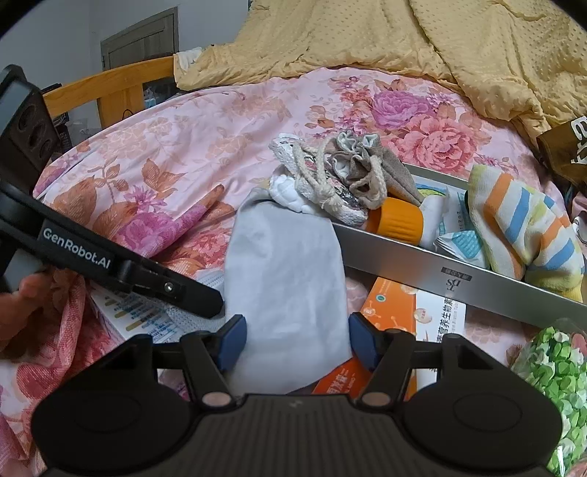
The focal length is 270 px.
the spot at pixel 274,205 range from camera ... 0.212 meters.
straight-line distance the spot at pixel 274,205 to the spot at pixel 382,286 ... 0.105 meters.
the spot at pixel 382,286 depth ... 0.202 meters.
